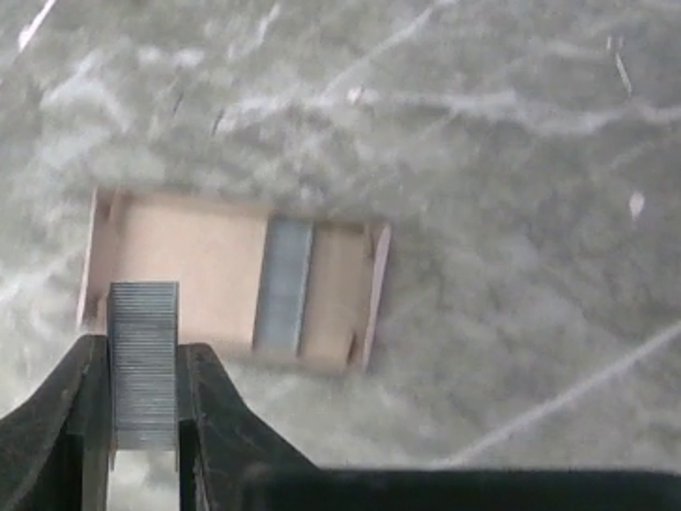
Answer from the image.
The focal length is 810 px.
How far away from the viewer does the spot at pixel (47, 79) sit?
217 mm
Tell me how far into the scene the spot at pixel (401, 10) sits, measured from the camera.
225 mm
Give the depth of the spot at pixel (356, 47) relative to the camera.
224 mm
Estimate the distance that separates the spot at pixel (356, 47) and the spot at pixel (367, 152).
28 mm
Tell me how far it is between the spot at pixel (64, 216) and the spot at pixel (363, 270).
84 mm
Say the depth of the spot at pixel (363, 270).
226 mm
